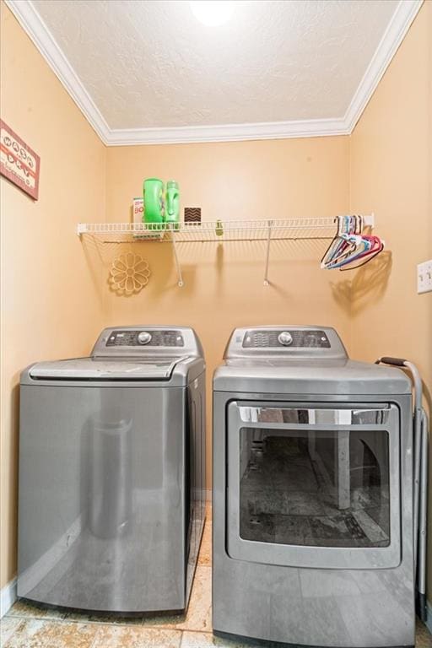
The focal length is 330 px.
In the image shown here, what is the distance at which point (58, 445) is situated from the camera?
1.29 m

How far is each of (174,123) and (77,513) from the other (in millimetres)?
2306

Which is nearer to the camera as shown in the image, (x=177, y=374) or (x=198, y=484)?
(x=177, y=374)

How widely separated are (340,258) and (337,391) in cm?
92

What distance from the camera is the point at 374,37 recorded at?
1573 millimetres

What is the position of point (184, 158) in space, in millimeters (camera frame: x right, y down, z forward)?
(-221, -1160, 2293)

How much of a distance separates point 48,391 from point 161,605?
0.92 m

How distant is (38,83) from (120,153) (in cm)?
80

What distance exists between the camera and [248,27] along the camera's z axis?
152cm

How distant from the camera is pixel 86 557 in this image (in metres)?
1.25

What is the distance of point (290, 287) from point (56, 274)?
1428 mm

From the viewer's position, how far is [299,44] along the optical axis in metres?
1.61

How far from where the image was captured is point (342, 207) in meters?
2.21

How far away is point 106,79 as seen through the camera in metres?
1.84

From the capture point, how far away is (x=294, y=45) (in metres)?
1.62

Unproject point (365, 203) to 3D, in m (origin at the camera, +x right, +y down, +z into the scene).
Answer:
(0.89, -0.72, 1.95)

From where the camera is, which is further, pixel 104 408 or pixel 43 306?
pixel 43 306

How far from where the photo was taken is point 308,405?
1.14 metres

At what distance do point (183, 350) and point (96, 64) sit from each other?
1.60 m

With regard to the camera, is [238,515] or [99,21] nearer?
[238,515]

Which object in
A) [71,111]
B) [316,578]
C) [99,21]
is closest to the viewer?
[316,578]

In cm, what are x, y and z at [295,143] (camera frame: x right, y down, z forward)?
(55, -124, 224)

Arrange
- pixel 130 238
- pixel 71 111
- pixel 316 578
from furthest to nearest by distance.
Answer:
pixel 130 238 → pixel 71 111 → pixel 316 578
